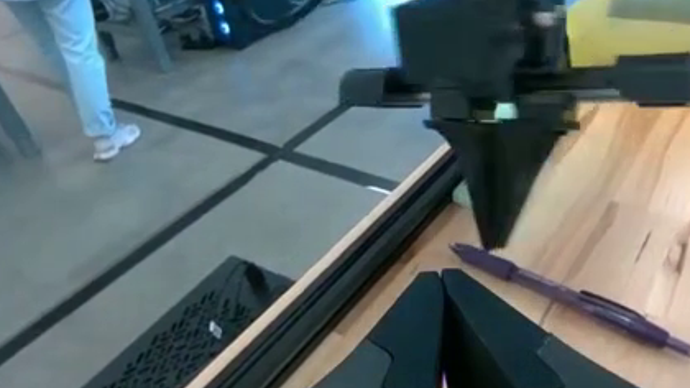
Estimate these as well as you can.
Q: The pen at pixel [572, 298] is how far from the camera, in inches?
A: 10.8 inches or so.
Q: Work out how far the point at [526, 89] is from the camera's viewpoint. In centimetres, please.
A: 25.6 centimetres.
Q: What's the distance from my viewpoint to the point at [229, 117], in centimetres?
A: Its depth is about 251.7 centimetres.
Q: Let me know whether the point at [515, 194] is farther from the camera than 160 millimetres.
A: Yes
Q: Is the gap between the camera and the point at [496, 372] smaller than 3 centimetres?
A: No
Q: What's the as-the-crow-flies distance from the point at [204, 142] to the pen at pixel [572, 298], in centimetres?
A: approx 222.4 centimetres
